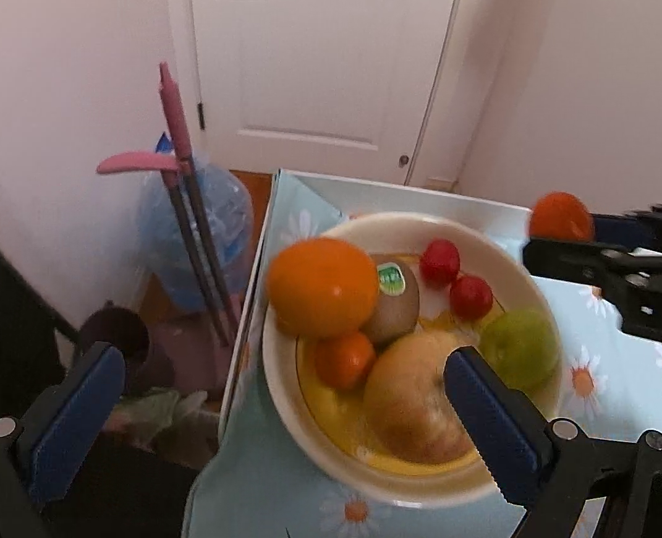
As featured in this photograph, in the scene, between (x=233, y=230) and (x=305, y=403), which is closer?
(x=305, y=403)

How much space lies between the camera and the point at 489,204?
290 millimetres

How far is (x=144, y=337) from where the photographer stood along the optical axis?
0.767 m

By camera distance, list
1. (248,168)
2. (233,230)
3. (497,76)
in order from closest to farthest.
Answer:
(233,230) → (497,76) → (248,168)

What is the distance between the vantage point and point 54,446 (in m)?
0.059

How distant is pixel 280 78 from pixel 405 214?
3.220 feet

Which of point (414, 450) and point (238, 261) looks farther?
point (238, 261)

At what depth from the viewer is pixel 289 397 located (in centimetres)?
19.2

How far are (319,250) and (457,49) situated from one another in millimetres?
1046

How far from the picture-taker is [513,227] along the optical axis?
306 millimetres

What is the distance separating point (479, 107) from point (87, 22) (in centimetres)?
113.3

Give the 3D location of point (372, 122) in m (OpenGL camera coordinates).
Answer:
(0.145, 0.478, -1.186)

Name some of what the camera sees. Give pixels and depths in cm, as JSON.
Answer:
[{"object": "pale apple", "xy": [412, 404], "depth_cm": 16.2}, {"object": "cream bowl", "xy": [412, 490], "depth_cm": 17.4}]

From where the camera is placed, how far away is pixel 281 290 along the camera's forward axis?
0.184m

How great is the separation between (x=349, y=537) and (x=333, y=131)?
1.217 metres

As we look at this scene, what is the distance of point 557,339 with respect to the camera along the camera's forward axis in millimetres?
226

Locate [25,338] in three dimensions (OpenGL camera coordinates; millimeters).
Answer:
(-339, -88, -322)

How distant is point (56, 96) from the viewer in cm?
50.4
